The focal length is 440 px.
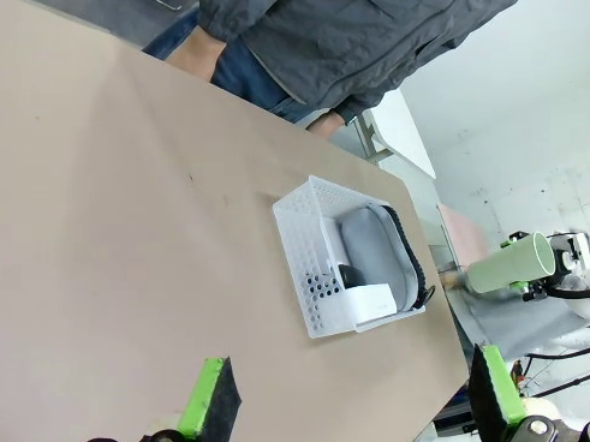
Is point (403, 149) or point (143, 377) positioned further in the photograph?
point (403, 149)

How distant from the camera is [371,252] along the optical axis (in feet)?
2.336

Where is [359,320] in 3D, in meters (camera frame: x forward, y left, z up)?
(0.539, -0.082, -0.126)

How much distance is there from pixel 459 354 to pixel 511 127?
104.36 inches

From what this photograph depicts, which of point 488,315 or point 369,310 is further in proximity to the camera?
point 488,315

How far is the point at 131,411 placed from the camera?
0.314 metres

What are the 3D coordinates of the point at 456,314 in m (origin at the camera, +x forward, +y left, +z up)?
(1.187, -0.466, -0.270)

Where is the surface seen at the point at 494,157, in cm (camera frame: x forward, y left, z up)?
(317.0, -156.7, 50.6)

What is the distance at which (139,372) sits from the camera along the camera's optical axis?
0.338 m

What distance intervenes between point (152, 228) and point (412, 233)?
827mm

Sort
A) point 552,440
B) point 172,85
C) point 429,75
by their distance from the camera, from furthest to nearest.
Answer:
1. point 429,75
2. point 172,85
3. point 552,440

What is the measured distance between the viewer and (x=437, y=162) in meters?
3.464

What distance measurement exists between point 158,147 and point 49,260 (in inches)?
7.72

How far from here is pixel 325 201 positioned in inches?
26.20

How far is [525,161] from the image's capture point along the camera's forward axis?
300.5 centimetres

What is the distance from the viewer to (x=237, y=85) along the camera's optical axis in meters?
0.760

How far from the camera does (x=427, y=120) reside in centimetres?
312.0

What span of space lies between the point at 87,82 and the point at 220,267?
249 millimetres

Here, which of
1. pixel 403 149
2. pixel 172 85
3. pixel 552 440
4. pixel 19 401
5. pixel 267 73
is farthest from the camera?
pixel 403 149

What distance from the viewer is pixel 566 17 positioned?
215.4 centimetres

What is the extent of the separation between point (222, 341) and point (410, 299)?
352 millimetres

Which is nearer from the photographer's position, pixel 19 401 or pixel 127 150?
pixel 19 401

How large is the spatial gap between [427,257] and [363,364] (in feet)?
1.839
